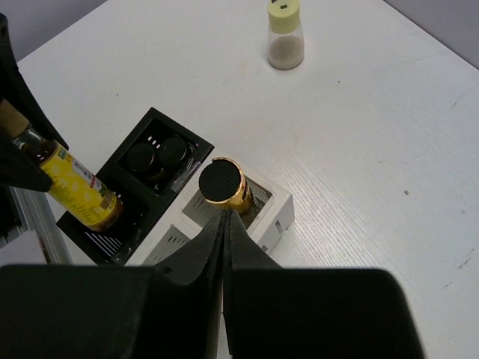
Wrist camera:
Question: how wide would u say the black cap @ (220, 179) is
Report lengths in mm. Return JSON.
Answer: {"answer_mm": 39}

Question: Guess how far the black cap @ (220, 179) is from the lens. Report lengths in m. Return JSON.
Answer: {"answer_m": 0.258}

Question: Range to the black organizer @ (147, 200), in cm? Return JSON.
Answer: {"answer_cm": 34.0}

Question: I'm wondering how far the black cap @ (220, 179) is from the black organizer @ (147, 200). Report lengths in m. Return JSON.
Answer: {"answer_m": 0.125}

